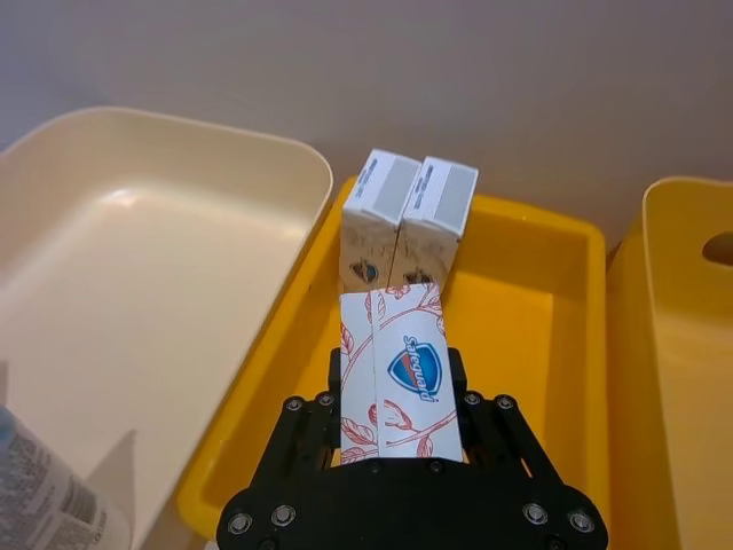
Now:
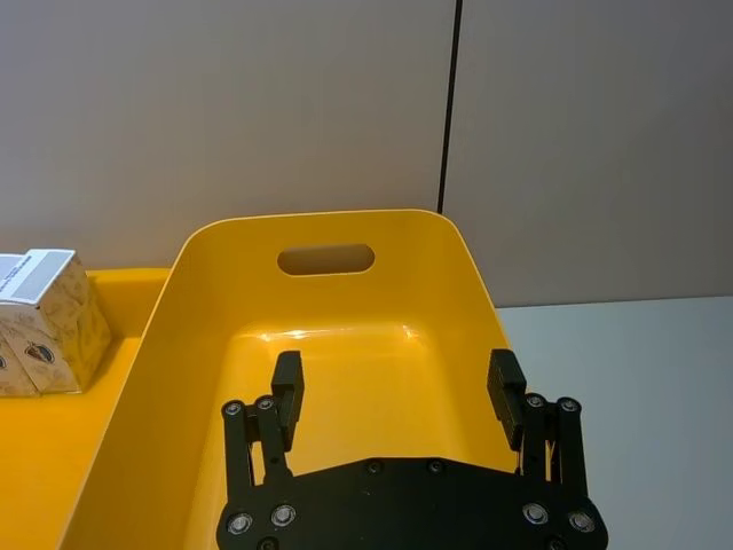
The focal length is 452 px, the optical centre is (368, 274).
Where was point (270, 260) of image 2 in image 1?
[699, 240]
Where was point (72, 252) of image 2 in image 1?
[476, 172]
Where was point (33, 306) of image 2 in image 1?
[456, 237]
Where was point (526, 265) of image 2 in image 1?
out of view
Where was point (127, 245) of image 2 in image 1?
[517, 173]
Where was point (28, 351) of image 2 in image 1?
[408, 275]
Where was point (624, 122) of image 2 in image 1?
out of view
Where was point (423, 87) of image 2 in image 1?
out of view
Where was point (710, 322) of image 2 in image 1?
out of view
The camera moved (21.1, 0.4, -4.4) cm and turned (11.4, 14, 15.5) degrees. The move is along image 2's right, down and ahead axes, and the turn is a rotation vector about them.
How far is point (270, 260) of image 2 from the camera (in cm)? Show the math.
In image 1: (699, 240)
Lens distortion: small
With the camera's turn undone = (699, 240) rotated by (-11.4, -14, -15.5) degrees = (545, 266)
Parallax in x = 545 - 270 = 275 px
Pixels from centre = 545 - 368 = 177 px
Depth = (focal length · move right - pixels from centre · move ahead) / parallax = (452 · 21.1 - 177 · (-4.4)) / 275 = (9537.2 - (-778.8)) / 275 = 10316 / 275 = 37.5 cm
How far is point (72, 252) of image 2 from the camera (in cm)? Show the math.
In image 1: (476, 172)
Lens distortion: small
With the camera's turn undone = (476, 172) rotated by (-11.4, -14, -15.5) degrees = (346, 255)
Parallax in x = 346 - 72 = 274 px
Pixels from centre = 346 - 368 = -22 px
Depth = (focal length · move right - pixels from centre · move ahead) / parallax = (452 · 21.1 - (-22) · (-4.4)) / 274 = (9537.2 - 96.8) / 274 = 9440.4 / 274 = 34.5 cm
